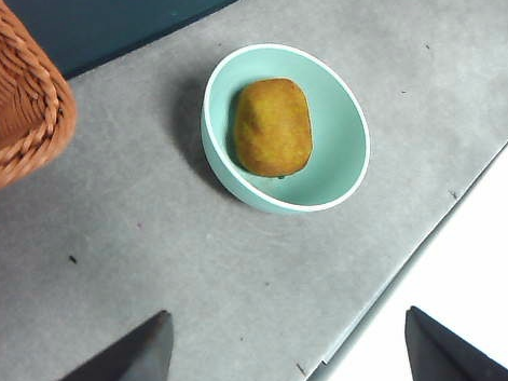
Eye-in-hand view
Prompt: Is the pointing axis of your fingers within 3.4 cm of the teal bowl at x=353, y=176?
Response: no

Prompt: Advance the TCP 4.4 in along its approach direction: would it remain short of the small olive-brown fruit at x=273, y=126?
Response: yes

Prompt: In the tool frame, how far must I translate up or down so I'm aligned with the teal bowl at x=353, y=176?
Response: Move 2.9 cm down.

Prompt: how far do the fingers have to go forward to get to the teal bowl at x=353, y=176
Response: Roughly 21.8 cm ahead of the tips.

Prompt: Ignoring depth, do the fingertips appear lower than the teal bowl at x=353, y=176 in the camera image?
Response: Yes.

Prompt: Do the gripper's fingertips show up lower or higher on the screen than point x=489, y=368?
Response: The gripper's fingertips are higher in the photo.

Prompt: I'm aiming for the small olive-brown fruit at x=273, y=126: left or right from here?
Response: Going by the photo, left.

